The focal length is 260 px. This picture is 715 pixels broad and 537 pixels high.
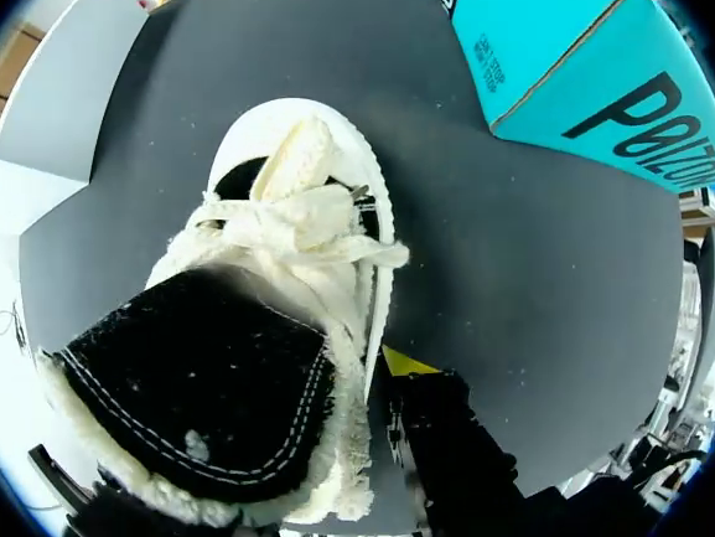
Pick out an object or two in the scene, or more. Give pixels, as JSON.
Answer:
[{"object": "cream laces", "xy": [314, 227]}, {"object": "tongue", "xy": [202, 385]}]

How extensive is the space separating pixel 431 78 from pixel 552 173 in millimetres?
114

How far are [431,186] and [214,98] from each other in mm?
175

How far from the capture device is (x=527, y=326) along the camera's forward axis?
15.2cm

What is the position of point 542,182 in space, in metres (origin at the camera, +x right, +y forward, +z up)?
(0.134, 0.148, 0.060)

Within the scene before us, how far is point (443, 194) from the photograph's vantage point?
15.0 cm

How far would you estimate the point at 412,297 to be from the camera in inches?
6.02

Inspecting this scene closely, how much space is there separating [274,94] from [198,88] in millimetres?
77

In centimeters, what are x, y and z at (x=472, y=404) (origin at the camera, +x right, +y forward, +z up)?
(8.1, 15.5, -9.7)

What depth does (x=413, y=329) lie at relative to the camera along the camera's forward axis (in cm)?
15.3

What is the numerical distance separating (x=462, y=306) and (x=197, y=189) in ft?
0.633

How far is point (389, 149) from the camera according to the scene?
0.150m

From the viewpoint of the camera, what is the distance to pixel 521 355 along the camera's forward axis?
0.153m

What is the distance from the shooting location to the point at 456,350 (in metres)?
0.153

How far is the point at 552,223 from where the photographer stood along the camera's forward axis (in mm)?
149
